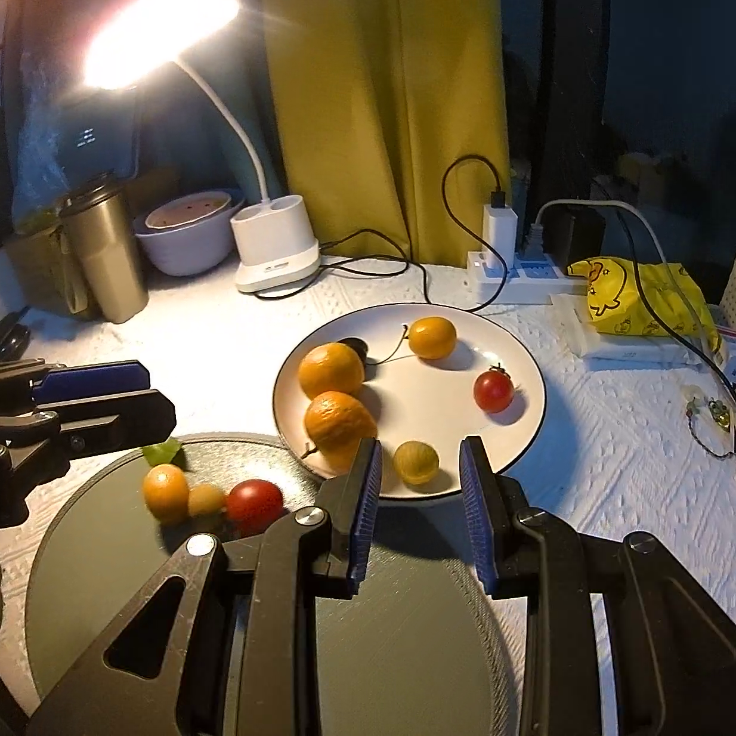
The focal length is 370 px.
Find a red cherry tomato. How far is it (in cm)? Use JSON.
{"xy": [492, 387], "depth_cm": 23.2}
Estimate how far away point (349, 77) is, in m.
0.271
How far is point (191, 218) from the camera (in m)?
0.403
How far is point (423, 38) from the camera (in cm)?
24.5
